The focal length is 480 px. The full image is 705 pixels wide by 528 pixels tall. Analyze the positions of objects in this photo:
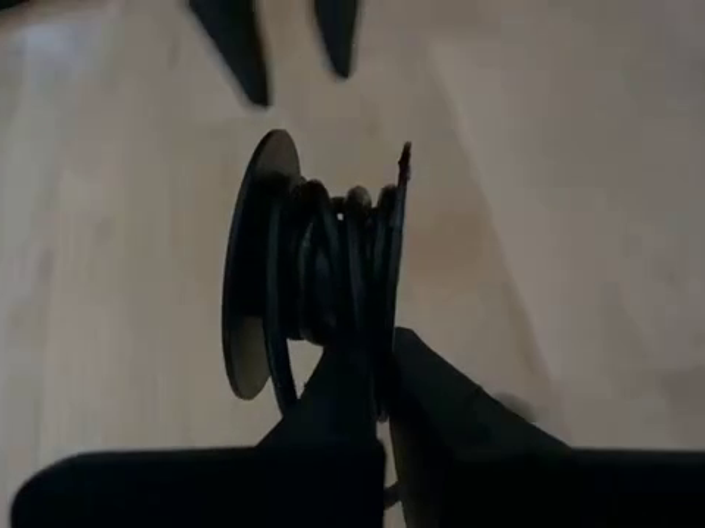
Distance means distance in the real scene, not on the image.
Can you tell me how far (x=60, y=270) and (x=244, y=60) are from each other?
215 millimetres

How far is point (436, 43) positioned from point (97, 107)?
0.241 metres

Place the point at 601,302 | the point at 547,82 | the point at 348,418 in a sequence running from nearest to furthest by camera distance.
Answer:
the point at 348,418 < the point at 601,302 < the point at 547,82

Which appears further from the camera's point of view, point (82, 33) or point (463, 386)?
point (82, 33)

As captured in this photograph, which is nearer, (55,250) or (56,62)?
(55,250)

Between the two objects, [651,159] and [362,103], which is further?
[362,103]

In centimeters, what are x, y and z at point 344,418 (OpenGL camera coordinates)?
(-0.1, -2.1, -6.5)

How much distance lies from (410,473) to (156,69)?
34.8 cm

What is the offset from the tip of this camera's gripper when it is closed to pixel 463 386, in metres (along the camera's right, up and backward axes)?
(0.011, 0.000, 0.034)

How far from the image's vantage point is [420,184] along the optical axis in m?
0.264

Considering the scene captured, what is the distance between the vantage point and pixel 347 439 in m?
0.060

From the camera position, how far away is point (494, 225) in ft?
0.813

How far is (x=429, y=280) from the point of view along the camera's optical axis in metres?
0.244

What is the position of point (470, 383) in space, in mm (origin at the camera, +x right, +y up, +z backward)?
(19, -19, -77)

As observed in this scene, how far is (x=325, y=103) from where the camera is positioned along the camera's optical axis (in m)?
0.298

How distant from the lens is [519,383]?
223 mm

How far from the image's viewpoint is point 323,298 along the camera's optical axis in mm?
105

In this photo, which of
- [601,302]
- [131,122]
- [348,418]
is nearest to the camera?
[348,418]

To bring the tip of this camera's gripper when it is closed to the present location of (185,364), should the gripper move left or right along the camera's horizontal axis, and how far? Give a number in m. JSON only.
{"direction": "left", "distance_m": 0.098}

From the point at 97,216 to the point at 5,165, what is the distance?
10.0cm

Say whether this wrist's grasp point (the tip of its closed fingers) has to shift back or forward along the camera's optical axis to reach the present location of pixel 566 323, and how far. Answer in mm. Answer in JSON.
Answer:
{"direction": "forward", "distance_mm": 119}

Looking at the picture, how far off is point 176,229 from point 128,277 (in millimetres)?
40

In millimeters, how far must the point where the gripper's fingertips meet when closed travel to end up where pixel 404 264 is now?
143

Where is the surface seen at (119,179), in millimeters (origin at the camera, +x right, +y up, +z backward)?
(-153, 55, -307)

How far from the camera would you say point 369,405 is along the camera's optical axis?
69 mm

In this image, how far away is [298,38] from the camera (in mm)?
322

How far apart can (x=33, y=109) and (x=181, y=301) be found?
214 millimetres
